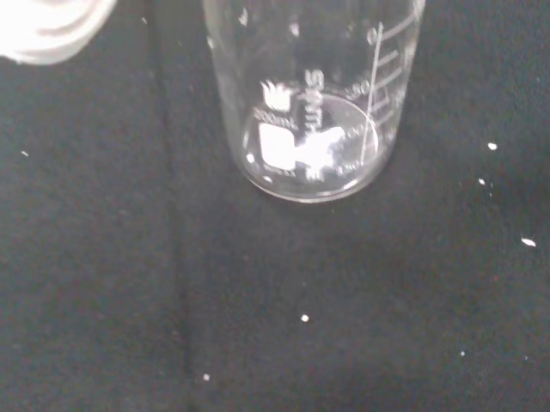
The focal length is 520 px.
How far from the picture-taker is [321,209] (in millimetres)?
191

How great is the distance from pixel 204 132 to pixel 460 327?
0.119 metres

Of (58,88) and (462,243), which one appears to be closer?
(462,243)

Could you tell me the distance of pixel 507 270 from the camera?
6.94 inches

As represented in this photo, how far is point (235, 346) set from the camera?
163mm

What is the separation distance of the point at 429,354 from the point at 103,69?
177 millimetres

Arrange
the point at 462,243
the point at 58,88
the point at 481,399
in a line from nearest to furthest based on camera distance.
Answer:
the point at 481,399, the point at 462,243, the point at 58,88

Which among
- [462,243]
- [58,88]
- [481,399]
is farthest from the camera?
[58,88]

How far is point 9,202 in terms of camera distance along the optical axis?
194 millimetres

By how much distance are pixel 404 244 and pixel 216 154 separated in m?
0.079

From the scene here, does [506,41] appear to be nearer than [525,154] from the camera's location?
No

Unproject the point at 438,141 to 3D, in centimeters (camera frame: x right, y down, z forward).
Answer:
(6.3, -2.6, 20.7)

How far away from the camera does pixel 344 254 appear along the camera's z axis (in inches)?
7.10

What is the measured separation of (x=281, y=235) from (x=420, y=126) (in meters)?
0.075

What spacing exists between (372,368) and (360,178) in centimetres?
6.7

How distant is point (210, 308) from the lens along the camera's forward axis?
0.170m

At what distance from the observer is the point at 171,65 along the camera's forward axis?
0.233 metres

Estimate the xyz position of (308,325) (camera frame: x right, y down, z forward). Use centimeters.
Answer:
(1.0, 3.8, 16.6)

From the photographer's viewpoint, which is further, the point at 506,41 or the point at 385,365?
the point at 506,41

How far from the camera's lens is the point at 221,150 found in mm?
206

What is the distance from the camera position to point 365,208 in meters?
0.191

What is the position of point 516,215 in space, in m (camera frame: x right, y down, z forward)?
(0.085, 0.003, 0.188)

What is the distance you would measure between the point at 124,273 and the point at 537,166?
6.15 inches
